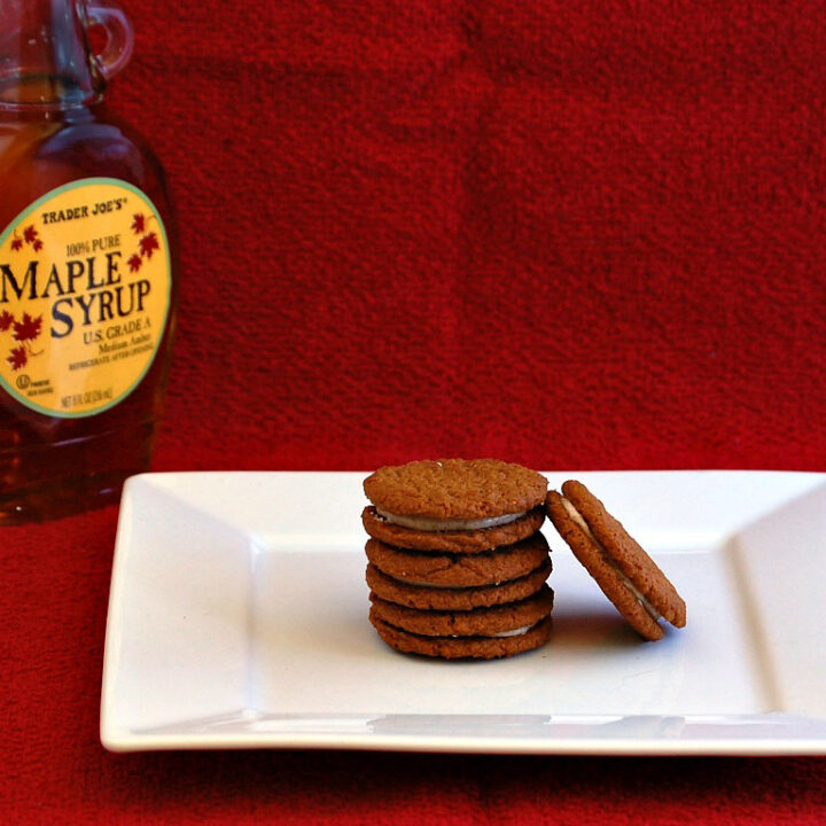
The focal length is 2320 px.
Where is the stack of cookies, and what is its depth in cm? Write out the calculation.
Location: (458, 558)
Endpoints: (426, 461), (492, 656)
Span in pixels = sqrt((492 - 426)^2 + (656 - 461)^2) = 206 px
Real span ≈ 6.7 cm
Depth = focal length * real span / span in pixels = 2320 * 6.7 / 206 = 75.5 cm
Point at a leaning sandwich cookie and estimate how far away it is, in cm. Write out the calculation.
Location: (615, 561)
Endpoints: (553, 490), (676, 626)
Span in pixels = sqrt((676 - 553)^2 + (626 - 490)^2) = 183 px
Real span ≈ 6.0 cm
Depth = focal length * real span / span in pixels = 2320 * 6.0 / 183 = 76.1 cm
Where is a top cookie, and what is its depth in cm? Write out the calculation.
Location: (456, 489)
Endpoints: (364, 489), (545, 489)
Span in pixels = 545 - 364 = 181 px
Real span ≈ 5.9 cm
Depth = focal length * real span / span in pixels = 2320 * 5.9 / 181 = 75.6 cm
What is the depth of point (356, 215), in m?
0.950
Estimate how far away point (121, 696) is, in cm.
72.1
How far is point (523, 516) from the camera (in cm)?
76.3
